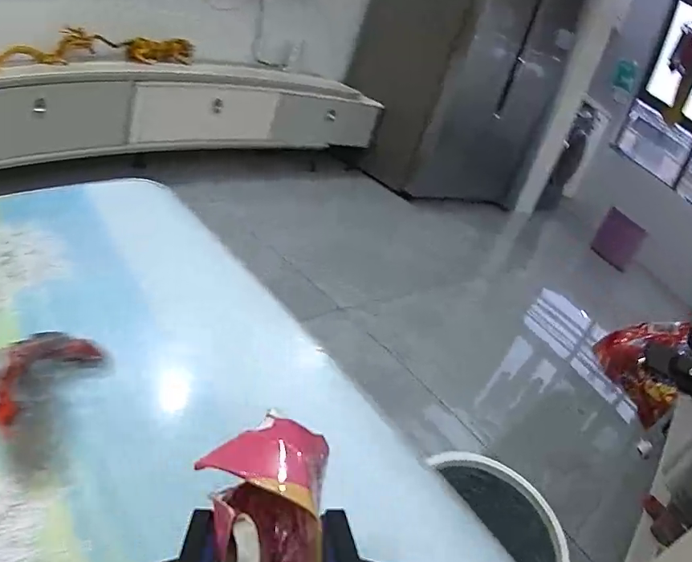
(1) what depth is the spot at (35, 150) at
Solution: 128.2 centimeters
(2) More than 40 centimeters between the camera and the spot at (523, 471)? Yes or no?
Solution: Yes
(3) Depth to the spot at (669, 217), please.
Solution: 338.2 centimeters
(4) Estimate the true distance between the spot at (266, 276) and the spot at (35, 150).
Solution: 83.9 centimeters
